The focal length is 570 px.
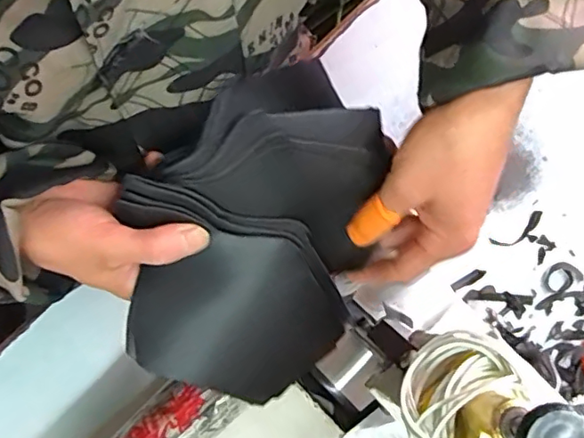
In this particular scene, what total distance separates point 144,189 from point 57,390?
0.279 metres

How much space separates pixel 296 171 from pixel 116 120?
11.9 cm

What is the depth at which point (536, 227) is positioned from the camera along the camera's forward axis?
1.779ft

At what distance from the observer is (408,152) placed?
30.8 centimetres

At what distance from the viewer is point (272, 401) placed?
14.47 inches

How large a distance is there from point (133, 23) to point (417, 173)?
167 mm

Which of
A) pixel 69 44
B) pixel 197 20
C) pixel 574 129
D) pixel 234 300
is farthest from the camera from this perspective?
pixel 574 129

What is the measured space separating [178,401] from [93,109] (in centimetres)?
19.5

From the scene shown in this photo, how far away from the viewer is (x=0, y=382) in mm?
508

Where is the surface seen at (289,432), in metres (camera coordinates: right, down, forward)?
(-0.001, 0.139, 0.368)

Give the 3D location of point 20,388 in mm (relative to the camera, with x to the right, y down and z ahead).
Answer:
(-243, 152, 506)

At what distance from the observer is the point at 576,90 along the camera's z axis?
1.869ft

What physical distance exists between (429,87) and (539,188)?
30.0cm

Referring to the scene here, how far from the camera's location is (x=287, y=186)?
1.106 ft

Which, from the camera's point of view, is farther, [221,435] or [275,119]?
[221,435]

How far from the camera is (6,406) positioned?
50.3 centimetres

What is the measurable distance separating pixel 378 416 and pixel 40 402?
0.313 m

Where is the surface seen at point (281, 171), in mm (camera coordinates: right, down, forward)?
(-6, -28, 334)

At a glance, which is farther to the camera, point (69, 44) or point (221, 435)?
point (221, 435)

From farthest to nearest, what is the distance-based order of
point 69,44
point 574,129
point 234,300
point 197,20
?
point 574,129 → point 234,300 → point 197,20 → point 69,44

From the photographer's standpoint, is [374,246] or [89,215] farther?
[374,246]

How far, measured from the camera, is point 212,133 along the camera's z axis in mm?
326

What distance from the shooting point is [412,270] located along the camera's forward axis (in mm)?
335
